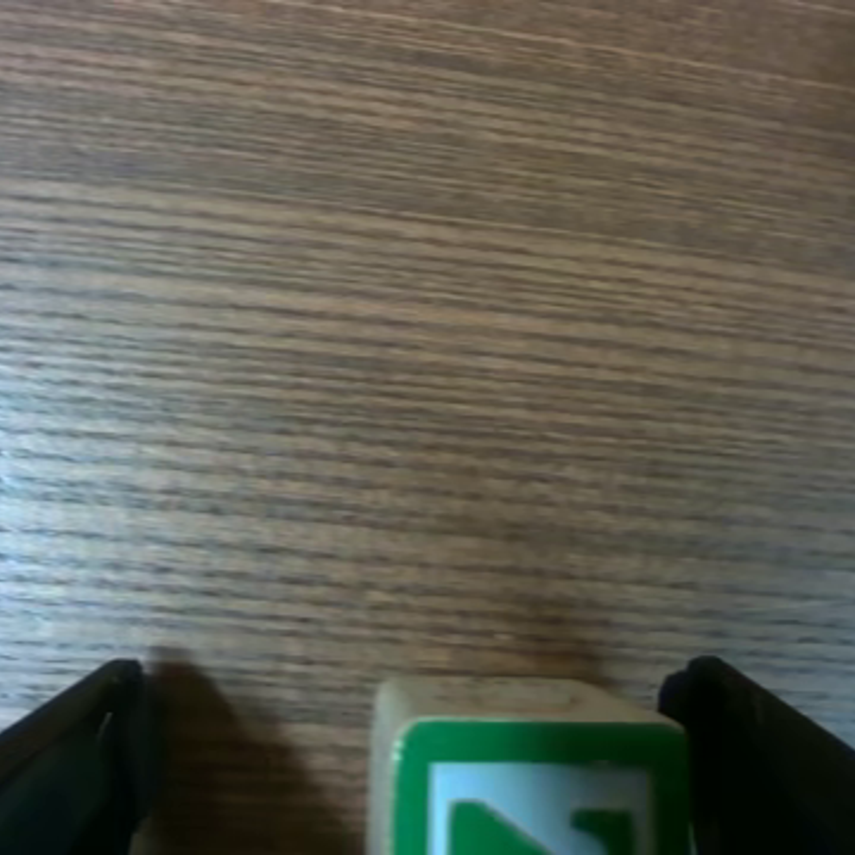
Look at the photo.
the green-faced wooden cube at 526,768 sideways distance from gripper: 0.011 metres right
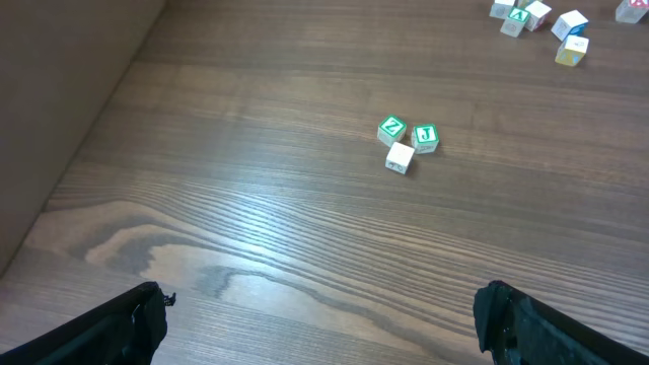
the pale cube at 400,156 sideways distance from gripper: 0.102 metres right
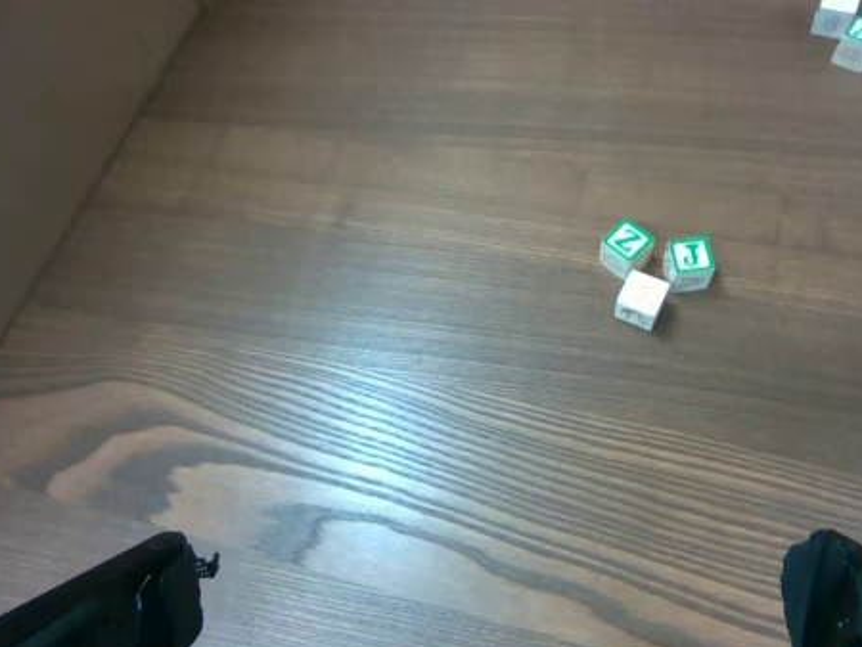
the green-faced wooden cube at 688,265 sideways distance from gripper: 0.138 metres right
